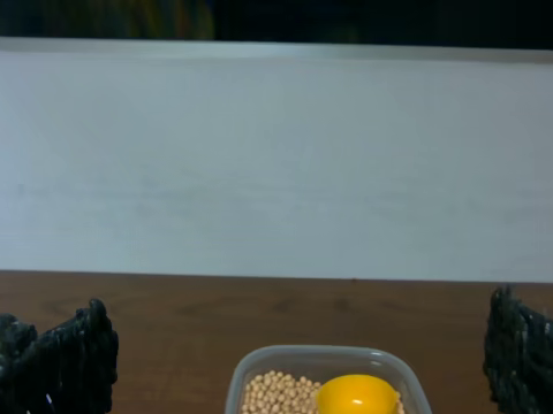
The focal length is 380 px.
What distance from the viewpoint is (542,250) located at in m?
0.609

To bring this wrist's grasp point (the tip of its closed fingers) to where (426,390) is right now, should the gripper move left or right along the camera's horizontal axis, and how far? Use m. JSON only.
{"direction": "right", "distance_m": 0.160}

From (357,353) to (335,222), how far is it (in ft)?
0.937

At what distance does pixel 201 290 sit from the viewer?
608mm

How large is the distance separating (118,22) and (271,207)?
353 mm

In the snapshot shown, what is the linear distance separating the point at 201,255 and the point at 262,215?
0.417 ft

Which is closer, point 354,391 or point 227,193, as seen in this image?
point 354,391

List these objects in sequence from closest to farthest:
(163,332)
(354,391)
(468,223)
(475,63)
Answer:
(354,391)
(163,332)
(475,63)
(468,223)

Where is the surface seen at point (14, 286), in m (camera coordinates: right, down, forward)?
(-0.428, 0.131, 0.625)

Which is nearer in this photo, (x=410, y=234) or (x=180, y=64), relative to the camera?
(x=180, y=64)

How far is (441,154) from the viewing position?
1.880 ft

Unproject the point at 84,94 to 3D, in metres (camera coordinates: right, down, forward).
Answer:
(-0.288, -0.169, 0.571)

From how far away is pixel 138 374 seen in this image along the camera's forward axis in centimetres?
42.9

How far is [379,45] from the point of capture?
21.05 inches

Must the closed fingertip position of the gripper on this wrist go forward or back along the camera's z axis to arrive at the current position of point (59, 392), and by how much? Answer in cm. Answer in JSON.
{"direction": "back", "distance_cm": 1.7}

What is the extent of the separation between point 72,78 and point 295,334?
49.4cm

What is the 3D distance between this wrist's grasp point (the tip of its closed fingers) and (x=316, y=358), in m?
0.281

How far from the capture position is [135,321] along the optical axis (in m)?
0.527

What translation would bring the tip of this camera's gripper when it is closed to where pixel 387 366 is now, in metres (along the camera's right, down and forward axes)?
(0.099, 0.112, 0.245)

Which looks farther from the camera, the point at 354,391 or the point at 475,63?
the point at 475,63

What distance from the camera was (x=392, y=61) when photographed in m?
0.540

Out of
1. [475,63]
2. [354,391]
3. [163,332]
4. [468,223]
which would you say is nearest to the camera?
[354,391]

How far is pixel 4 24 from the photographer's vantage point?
0.551 meters

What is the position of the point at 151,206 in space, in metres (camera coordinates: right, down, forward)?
(-0.202, -0.001, 0.616)

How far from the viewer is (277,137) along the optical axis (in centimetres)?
57.7

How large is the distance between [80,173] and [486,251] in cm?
67.9

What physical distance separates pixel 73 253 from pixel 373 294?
506mm
